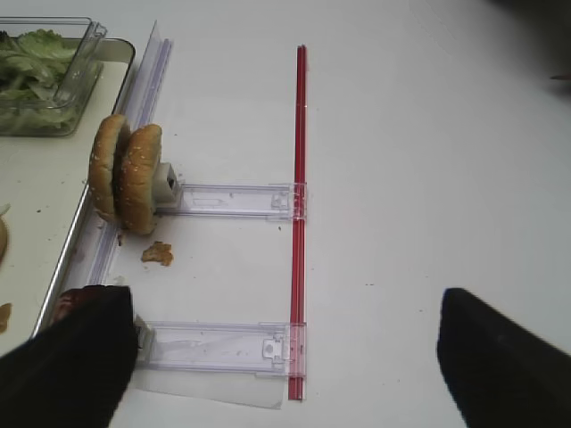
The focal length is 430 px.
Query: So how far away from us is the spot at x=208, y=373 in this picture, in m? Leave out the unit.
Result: 0.302
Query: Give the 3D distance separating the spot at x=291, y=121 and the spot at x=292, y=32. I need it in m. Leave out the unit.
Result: 0.145
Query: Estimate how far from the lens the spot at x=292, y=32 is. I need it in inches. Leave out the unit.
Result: 20.4
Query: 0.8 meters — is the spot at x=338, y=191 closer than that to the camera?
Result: Yes
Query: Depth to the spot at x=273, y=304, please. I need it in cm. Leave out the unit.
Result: 33.0
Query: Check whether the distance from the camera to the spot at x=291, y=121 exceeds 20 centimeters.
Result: Yes
